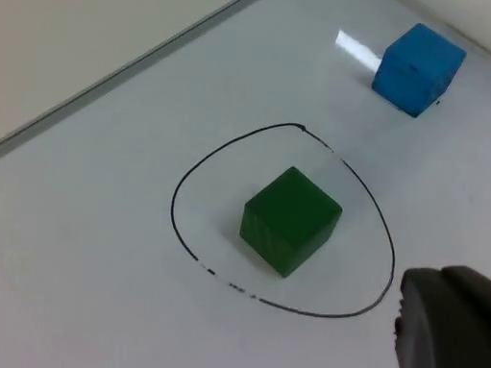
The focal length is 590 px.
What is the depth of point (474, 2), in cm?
61.4
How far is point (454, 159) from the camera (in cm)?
49.5
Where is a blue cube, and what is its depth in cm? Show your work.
Pixel: (417, 69)
Edges: (393, 104), (438, 35)
Apparent size = √((438 − 393)² + (104 − 35)²) = 82 px
Actual size ≈ 6.8 cm
Distance = focal length × actual size ÷ apparent size = 590 × 6.8 ÷ 82 = 48.9 cm
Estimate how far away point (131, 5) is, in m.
0.60
